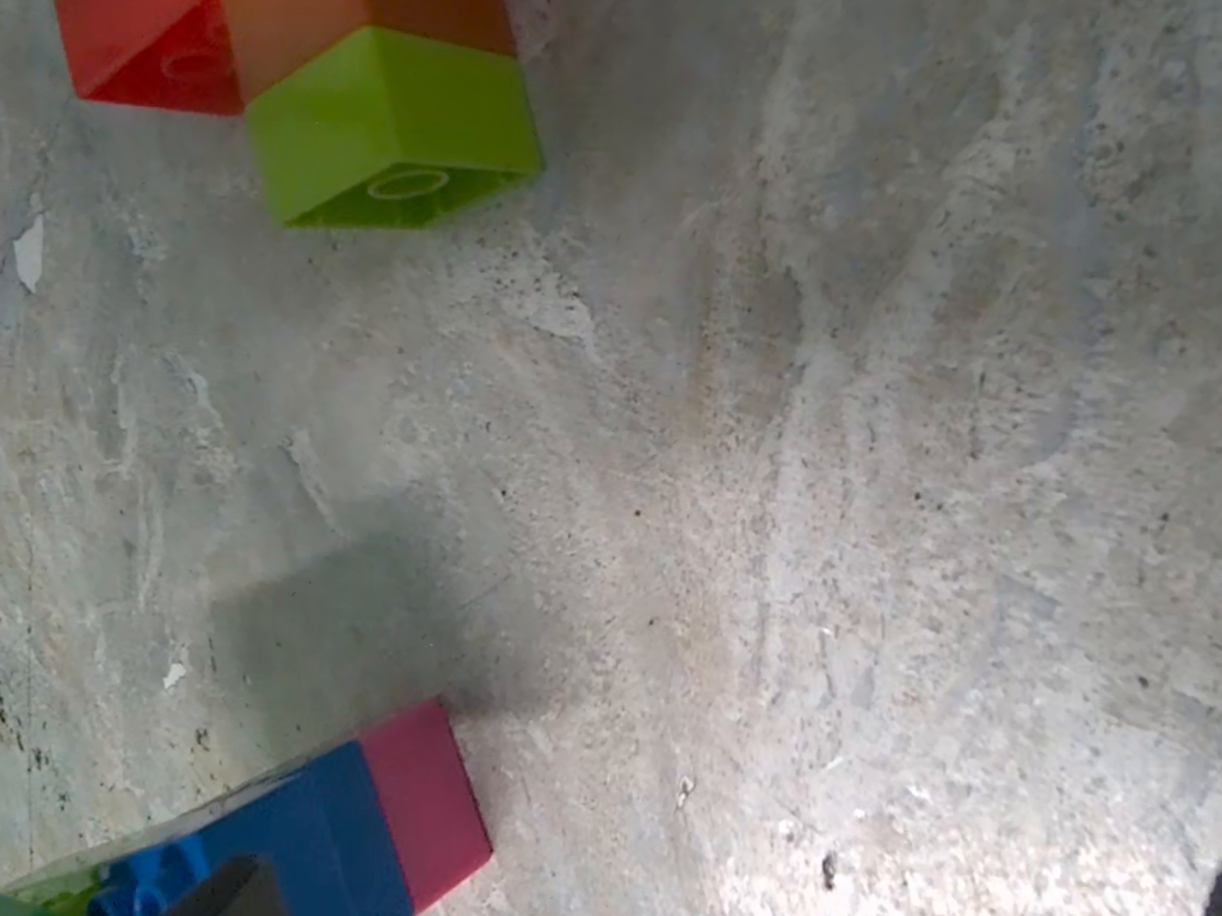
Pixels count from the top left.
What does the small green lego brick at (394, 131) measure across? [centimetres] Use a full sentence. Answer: In reality, the small green lego brick at (394, 131) is 4.4 centimetres wide.
